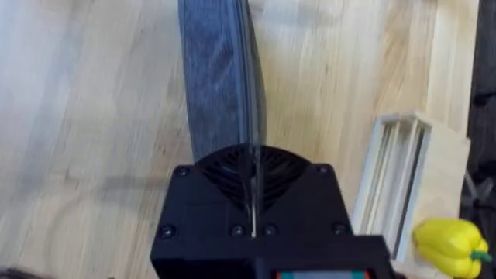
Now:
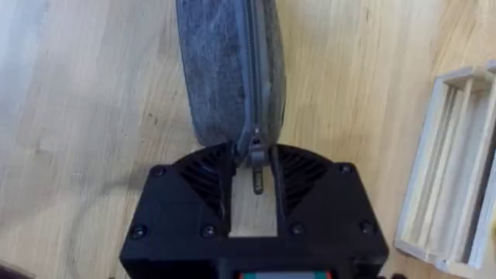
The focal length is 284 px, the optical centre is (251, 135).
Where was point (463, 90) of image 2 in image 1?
[394, 128]
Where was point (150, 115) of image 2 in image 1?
[160, 147]
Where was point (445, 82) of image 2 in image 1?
[382, 122]
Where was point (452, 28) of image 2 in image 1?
[388, 80]
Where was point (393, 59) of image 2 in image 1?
[345, 103]
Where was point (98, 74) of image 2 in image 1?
[118, 114]
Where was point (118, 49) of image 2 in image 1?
[134, 94]
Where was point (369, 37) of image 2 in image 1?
[328, 86]
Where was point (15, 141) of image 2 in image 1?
[48, 169]
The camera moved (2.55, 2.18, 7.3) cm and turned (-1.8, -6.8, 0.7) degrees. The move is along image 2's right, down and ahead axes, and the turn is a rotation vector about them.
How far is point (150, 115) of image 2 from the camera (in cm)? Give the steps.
Match in image 1: (160, 147)
Lens distortion: small
With the camera's turn undone = (160, 147) rotated by (1.8, 6.8, -0.7) degrees = (196, 139)
Disparity in x = 196 - 150 = 46 px
Pixels from centre = 196 - 251 = -55 px
Depth = (focal length * move right - pixels from centre * move ahead) / disparity = (284 * 2.55 - (-55) * 7.3) / 46 = (724.2 - (-401.5)) / 46 = 1125.7 / 46 = 24.5 cm
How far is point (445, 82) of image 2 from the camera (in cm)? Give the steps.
Match in image 1: (382, 122)
Lens distortion: small
With the camera's turn undone = (382, 122) rotated by (1.8, 6.8, -0.7) degrees = (426, 110)
Disparity in y = 110 - 82 = 28 px
Pixels from centre = 110 - 135 = -25 px
Depth = (focal length * move down - pixels from centre * move ahead) / disparity = (284 * 2.18 - (-25) * 7.3) / 28 = (619.12 - (-182.5)) / 28 = 801.62 / 28 = 28.6 cm
